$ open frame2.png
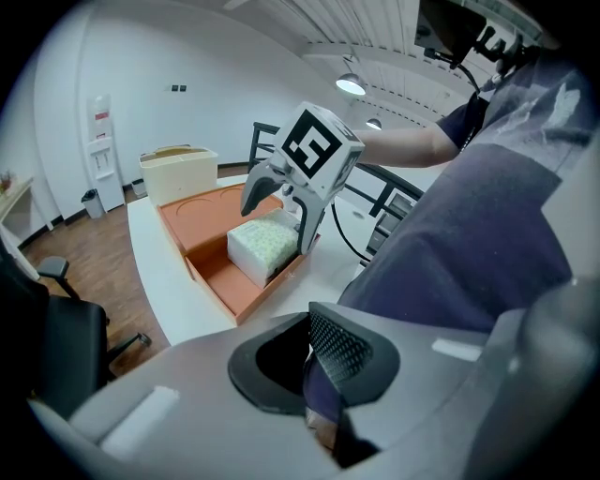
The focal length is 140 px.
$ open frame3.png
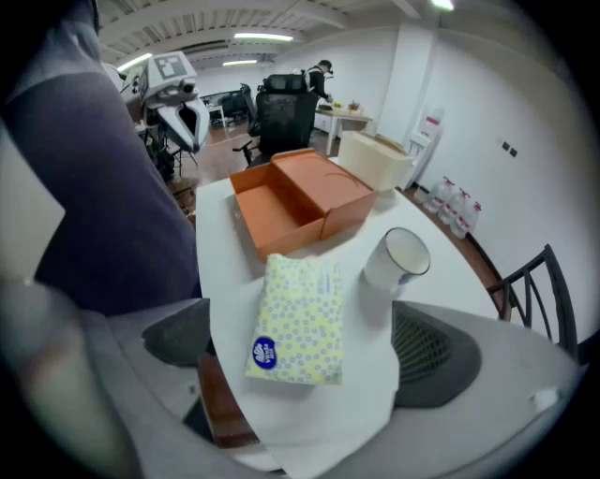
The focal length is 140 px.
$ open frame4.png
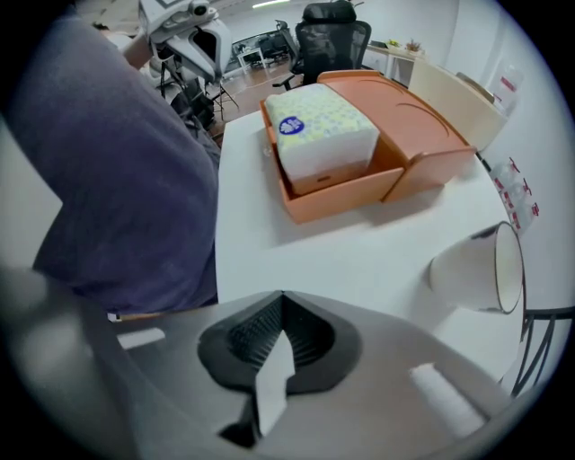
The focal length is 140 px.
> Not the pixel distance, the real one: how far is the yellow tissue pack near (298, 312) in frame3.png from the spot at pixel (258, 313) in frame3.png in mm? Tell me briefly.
38 mm or so.
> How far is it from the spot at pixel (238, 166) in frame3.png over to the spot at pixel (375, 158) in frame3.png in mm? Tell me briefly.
Looks like 2040 mm.
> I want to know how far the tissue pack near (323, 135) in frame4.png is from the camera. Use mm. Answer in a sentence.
It's 93 mm away.
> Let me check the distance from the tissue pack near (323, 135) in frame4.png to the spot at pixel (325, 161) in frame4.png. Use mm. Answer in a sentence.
The distance is about 25 mm.
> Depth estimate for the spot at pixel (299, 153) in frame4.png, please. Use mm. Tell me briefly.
About 103 mm.
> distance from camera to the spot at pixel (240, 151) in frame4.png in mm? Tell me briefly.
231 mm, roughly.
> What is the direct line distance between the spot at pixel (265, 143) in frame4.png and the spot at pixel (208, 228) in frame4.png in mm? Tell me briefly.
Straight line: 178 mm.
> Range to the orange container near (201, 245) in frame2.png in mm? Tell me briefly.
Roughly 191 mm from the viewpoint.
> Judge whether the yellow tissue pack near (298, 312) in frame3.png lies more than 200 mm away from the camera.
no
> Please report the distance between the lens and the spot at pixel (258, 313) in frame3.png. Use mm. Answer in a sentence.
That's 121 mm.
